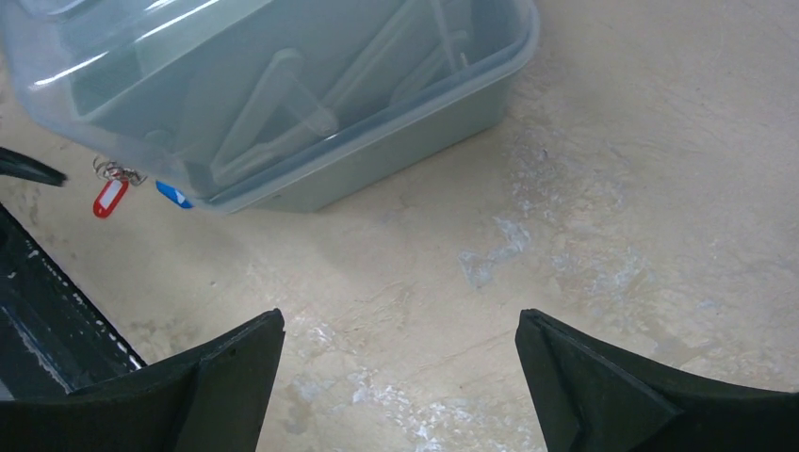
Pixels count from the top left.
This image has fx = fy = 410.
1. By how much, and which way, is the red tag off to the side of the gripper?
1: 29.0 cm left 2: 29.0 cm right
1: 29.0 cm left
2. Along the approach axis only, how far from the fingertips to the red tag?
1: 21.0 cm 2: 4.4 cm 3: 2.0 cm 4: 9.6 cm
1: 21.0 cm
